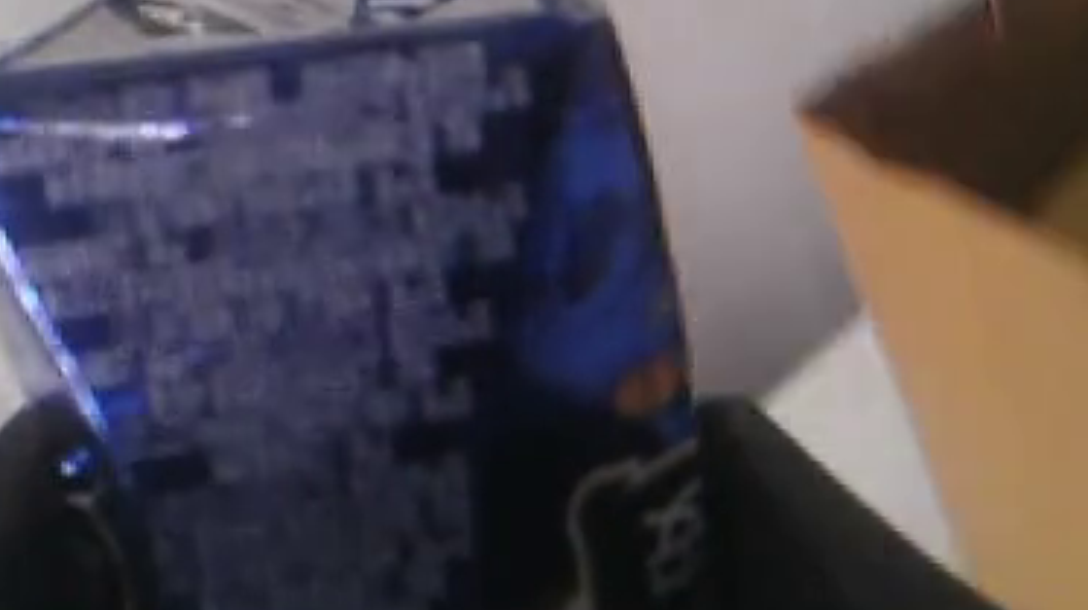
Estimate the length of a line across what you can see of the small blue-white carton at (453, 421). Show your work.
Real span ~ 4.1 cm
Edge pixels: (72, 501), (685, 373)
Span in pixels = sqrt((685 - 72)**2 + (501 - 373)**2) = 626 px
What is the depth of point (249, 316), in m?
0.09
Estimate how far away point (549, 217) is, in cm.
8.7
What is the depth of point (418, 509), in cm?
8.9
